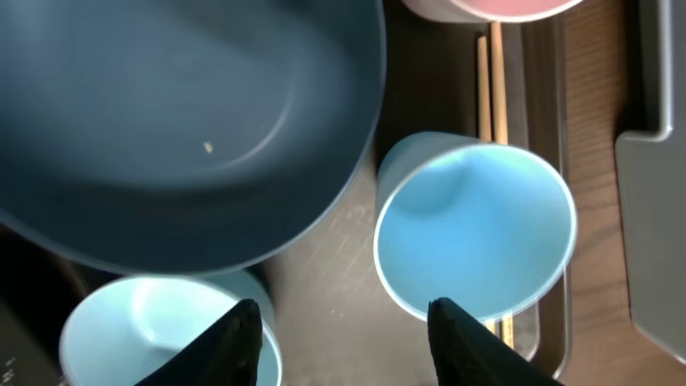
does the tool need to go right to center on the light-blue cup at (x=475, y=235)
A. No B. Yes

B

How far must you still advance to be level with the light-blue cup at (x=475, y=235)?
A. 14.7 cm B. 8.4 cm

B

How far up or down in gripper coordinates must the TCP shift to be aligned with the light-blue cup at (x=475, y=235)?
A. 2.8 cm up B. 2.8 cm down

B

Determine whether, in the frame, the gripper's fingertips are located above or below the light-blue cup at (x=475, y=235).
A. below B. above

A

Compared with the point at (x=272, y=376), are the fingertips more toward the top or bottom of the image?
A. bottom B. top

B

